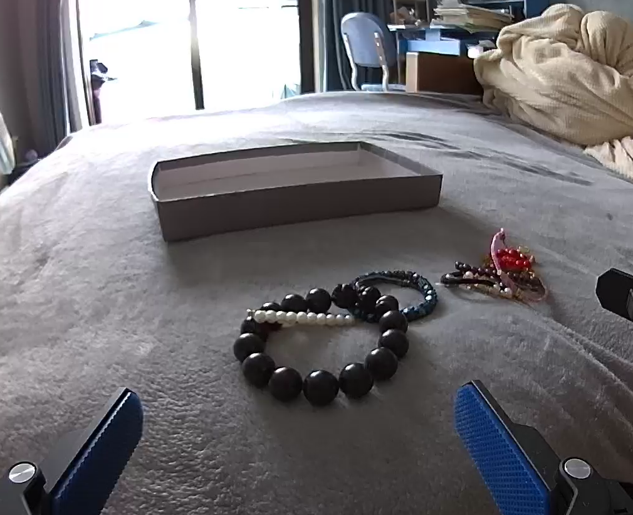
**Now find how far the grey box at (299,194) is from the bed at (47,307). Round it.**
0.2 meters

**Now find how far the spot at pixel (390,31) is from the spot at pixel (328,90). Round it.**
1.1 meters

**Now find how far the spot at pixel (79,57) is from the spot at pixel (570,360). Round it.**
3.0 meters

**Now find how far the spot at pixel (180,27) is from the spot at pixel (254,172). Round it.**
2.7 meters

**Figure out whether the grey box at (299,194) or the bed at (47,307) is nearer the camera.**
The bed

